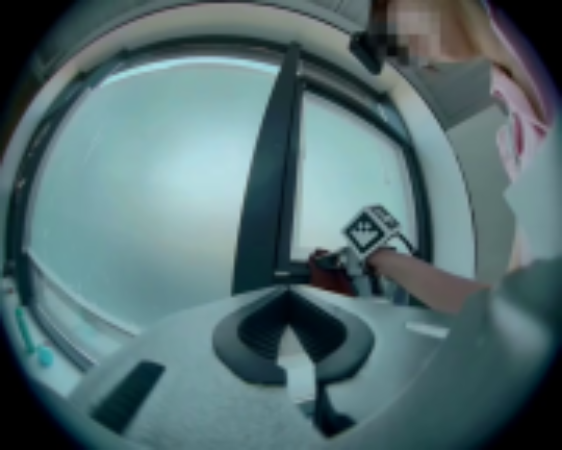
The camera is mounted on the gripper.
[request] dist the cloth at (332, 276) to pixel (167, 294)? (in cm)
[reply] 43.1
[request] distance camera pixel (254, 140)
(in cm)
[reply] 39.4
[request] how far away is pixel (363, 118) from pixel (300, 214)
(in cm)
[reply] 64.7
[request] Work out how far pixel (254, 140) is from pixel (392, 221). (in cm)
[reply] 44.2
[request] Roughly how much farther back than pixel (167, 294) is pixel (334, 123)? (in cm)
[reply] 27.2
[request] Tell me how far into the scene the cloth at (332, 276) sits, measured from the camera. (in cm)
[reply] 27.2
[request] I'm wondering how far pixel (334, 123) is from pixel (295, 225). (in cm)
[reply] 55.4
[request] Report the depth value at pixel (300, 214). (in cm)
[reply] 41.6
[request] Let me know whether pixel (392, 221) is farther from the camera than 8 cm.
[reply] yes
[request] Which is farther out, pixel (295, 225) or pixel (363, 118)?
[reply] pixel (363, 118)
